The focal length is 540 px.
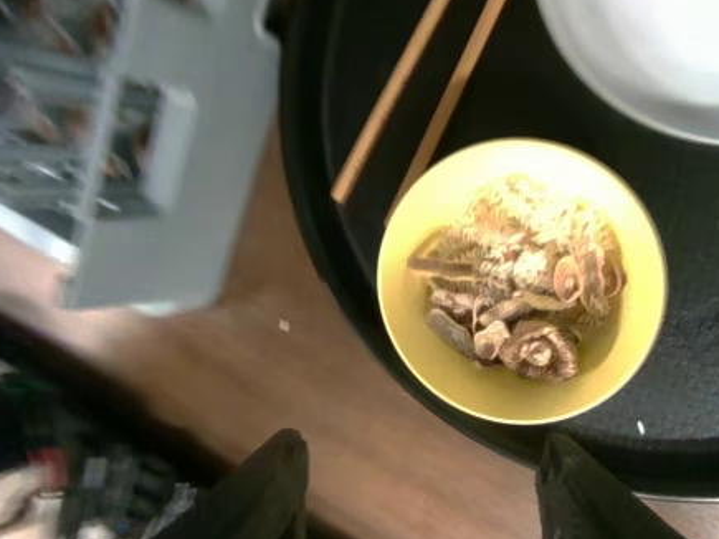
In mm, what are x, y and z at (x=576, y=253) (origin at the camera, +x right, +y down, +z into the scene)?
(99, -7, 235)

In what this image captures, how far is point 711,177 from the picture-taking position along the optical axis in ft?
0.729

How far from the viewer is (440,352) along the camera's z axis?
254mm

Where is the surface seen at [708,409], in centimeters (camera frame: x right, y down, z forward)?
(16.4, 6.6, 23.6)

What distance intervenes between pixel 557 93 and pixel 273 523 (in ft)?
0.751

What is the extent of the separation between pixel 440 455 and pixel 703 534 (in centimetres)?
13.8

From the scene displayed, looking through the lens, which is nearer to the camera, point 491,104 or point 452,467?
point 491,104

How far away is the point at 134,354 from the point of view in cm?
38.3

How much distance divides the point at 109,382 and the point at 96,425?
34 millimetres

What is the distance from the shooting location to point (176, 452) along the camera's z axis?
38.2 cm

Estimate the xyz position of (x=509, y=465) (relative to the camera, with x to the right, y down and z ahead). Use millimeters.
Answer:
(82, 107, 285)

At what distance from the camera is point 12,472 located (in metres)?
0.372

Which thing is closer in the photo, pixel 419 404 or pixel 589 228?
pixel 589 228

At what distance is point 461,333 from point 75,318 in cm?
28.7

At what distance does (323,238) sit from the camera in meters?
0.292

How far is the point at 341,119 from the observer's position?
0.290 m

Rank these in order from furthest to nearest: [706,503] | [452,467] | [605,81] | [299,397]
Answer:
[299,397] > [452,467] > [706,503] > [605,81]

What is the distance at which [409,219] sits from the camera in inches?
9.44

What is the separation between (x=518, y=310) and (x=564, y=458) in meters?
0.164

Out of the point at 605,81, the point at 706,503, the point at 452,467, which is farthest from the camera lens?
the point at 452,467

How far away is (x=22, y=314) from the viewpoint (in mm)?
422

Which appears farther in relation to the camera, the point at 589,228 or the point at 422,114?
the point at 422,114

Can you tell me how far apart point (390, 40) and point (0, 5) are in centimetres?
25.8
